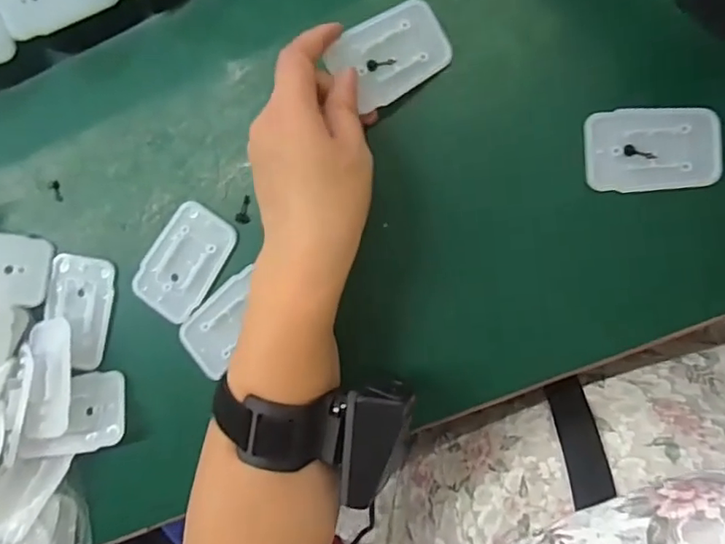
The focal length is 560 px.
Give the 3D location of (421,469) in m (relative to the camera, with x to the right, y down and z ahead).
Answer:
(0.043, 0.143, 0.424)

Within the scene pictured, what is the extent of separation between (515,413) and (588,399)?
0.050 meters

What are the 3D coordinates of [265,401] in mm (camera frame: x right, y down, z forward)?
(-47, 63, 281)

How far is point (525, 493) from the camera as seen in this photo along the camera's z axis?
343mm

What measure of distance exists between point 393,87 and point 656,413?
24.9 cm

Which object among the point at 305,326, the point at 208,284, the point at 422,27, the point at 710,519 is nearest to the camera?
the point at 710,519

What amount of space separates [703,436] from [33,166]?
1.457 feet

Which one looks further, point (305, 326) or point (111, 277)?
point (111, 277)

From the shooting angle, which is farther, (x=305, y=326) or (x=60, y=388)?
(x=60, y=388)

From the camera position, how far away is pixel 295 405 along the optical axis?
281mm

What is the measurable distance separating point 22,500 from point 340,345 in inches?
8.49

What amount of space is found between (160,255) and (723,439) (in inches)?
13.77

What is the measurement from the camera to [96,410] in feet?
1.166

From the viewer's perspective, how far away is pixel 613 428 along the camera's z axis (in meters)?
0.341

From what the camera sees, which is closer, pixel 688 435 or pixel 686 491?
pixel 686 491

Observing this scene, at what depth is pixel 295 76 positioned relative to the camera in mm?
276

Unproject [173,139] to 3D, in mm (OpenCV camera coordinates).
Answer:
(-119, -84, 350)

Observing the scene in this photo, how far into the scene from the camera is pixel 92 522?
1.205ft

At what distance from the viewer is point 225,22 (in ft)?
1.091

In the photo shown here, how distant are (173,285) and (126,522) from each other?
15.6 cm

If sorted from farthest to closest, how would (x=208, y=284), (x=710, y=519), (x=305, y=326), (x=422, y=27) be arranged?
(x=208, y=284)
(x=422, y=27)
(x=305, y=326)
(x=710, y=519)

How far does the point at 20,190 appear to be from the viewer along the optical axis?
0.370 m

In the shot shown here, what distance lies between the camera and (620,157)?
31.2cm
